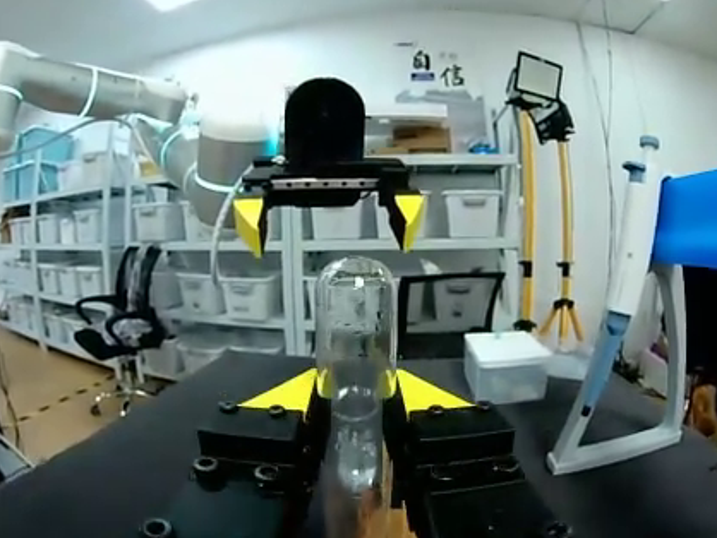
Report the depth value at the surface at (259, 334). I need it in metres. 2.21
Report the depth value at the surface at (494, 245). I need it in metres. 1.71
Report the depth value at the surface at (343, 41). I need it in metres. 2.20
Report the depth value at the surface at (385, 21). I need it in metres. 2.14
